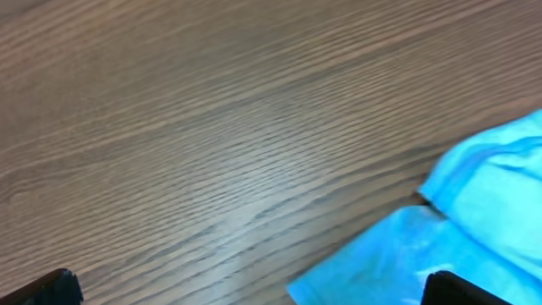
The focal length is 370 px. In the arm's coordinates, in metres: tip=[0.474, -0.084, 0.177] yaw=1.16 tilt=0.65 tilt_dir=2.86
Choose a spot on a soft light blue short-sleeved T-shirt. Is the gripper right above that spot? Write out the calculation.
Soft light blue short-sleeved T-shirt: pixel (505, 235)
Where the gripper would land: (275, 255)
Error right in the image ≈ 0.149 m
Error up in the image ≈ 0.016 m
Image right, in the arm's axes = (cos(yaw), sin(yaw)) = (cos(1.16), sin(1.16)) = (0.399, 0.917)
Image up, in the arm's axes = (-sin(yaw), cos(yaw)) = (-0.917, 0.399)
Move = error right × image right + error up × image up = 0.149 × (0.399, 0.917) + 0.016 × (-0.917, 0.399) = (0.045, 0.143) m
Goal = tip + move = (0.474, -0.084) + (0.045, 0.143) = (0.519, 0.059) m
Distance to move = √(0.045² + 0.143²) = 0.150 m
Lined up (within 0.02 m)? 0.150 ≥ 0.02, so no
